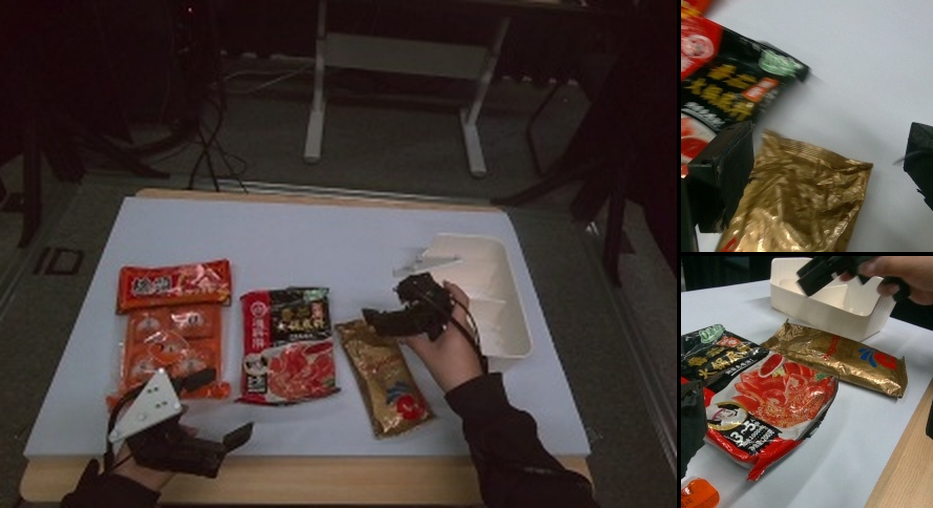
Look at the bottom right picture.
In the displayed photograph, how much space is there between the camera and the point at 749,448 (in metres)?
0.16

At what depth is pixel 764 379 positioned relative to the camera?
0.24 metres

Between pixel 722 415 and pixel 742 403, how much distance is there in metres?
0.02

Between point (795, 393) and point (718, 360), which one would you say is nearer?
point (795, 393)

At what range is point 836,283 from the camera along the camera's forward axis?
0.49 meters

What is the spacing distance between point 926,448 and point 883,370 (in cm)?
10.5

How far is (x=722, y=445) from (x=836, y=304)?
1.335 feet

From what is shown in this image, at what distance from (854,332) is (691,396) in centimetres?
34.5

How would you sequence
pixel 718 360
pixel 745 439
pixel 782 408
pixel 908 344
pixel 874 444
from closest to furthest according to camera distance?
pixel 745 439
pixel 782 408
pixel 874 444
pixel 718 360
pixel 908 344

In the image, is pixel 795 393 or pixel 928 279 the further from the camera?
pixel 928 279

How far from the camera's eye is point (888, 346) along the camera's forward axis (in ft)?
1.37

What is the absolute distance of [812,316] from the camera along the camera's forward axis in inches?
16.44

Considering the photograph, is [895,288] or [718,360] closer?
[718,360]

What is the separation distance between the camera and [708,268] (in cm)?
214.6

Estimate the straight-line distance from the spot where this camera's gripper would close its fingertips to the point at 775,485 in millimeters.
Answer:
97

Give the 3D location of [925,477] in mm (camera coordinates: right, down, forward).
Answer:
(108, 88, 214)

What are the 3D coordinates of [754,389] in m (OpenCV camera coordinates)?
(-0.052, 0.008, 0.225)

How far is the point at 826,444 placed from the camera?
8.45 inches

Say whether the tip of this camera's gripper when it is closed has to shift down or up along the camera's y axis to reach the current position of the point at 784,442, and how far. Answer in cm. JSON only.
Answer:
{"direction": "down", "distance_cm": 3.7}

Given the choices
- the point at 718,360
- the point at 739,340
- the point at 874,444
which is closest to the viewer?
the point at 874,444

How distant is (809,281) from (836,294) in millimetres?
222

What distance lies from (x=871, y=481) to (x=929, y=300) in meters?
0.24

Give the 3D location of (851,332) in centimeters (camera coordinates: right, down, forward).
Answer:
(7.5, -8.4, 38.8)

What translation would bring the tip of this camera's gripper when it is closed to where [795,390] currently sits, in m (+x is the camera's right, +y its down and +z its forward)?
(-0.015, 0.001, 0.106)

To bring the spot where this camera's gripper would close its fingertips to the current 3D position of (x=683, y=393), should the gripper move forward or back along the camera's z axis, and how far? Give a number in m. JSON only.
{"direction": "back", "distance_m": 0.040}

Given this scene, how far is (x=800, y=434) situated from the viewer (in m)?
0.18

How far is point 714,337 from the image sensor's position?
0.963ft
